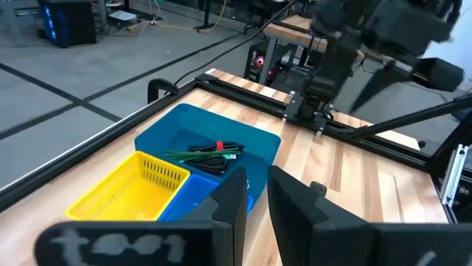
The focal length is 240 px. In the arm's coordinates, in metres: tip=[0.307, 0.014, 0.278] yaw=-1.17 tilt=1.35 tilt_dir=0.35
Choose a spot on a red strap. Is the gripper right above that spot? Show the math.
Red strap: pixel (220, 148)
Where the gripper would land: below the picture
Gap right in the picture ≈ 0.001 m
Gap up in the picture ≈ 0.346 m
Picture right, in the arm's axes = (cos(yaw), sin(yaw)) = (cos(-1.17), sin(-1.17)) = (0.390, -0.921)
Picture up, in the arm's axes = (-sin(yaw), cos(yaw)) = (0.921, 0.390)
Move = gap right × picture right + gap up × picture up = 0.001 × (0.390, -0.921) + 0.346 × (0.921, 0.390) = (0.319, 0.134) m
New position = tip + move = (0.307, 0.014) + (0.319, 0.134) = (0.626, 0.148) m
Distance to move = √(0.319² + 0.134²) = 0.346 m
Lined up (within 0.02 m)? 0.346 ≥ 0.02, so no
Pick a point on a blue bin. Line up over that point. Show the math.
Blue bin: pixel (199, 185)
Where the gripper would land: below the picture
Gap right in the picture ≈ -0.028 m
Gap up in the picture ≈ 0.217 m
Picture right, in the arm's axes = (cos(yaw), sin(yaw)) = (cos(-1.17), sin(-1.17)) = (0.390, -0.921)
Picture up, in the arm's axes = (-sin(yaw), cos(yaw)) = (0.921, 0.390)
Move = gap right × picture right + gap up × picture up = -0.028 × (0.390, -0.921) + 0.217 × (0.921, 0.390) = (0.189, 0.110) m
New position = tip + move = (0.307, 0.014) + (0.189, 0.110) = (0.496, 0.124) m
Distance to move = √(0.189² + 0.110²) = 0.219 m
Lined up already (within 0.02 m)? 0.219 ≥ 0.02, so no
